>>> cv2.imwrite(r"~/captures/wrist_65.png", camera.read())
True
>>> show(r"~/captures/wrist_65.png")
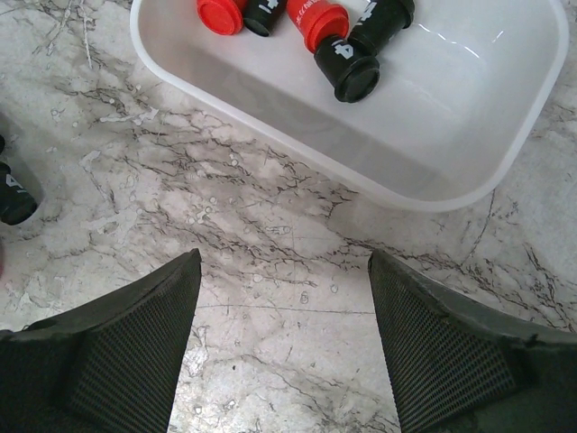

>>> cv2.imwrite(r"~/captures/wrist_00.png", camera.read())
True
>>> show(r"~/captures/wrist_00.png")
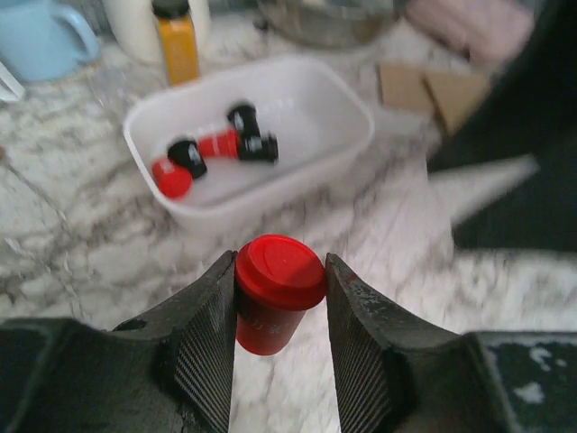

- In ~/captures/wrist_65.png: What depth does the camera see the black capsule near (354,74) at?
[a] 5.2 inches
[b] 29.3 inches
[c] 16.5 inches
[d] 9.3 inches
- d
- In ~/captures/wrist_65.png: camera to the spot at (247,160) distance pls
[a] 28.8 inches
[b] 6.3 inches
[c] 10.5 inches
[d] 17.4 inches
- c
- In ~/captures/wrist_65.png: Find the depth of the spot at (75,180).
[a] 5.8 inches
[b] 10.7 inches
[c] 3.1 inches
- b
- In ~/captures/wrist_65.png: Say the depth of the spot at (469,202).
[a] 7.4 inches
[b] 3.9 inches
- a
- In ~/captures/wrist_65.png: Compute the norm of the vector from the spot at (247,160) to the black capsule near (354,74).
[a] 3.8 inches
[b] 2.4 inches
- a
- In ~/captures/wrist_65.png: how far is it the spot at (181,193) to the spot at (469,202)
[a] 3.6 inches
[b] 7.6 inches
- b
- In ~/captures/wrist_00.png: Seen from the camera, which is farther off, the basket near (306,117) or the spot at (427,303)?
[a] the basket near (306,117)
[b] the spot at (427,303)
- a
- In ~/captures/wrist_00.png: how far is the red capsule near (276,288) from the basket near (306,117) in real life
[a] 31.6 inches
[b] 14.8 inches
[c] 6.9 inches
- b
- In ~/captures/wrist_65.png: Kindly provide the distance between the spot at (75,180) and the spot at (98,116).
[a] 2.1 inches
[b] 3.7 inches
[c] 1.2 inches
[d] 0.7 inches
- a
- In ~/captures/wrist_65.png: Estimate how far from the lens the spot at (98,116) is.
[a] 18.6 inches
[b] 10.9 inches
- b
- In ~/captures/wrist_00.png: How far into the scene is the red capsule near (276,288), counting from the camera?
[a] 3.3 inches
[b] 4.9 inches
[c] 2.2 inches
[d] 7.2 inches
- b
